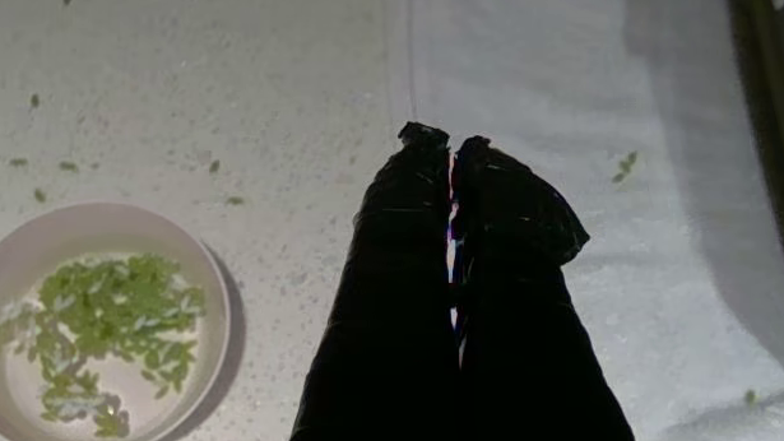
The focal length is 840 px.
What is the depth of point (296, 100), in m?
0.48
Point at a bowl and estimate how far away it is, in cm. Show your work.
Position in the image: (82, 230)
Opposite edges: (12, 440), (170, 222)
Span in pixels = sqrt((170 - 12)**2 + (440 - 222)**2) = 269 px
Physical span ~ 11.9 cm
Distance from the camera = focal length * physical span / span in pixels = 840 * 11.9 / 269 = 37.2 cm
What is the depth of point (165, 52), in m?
0.48
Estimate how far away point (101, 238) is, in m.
0.40
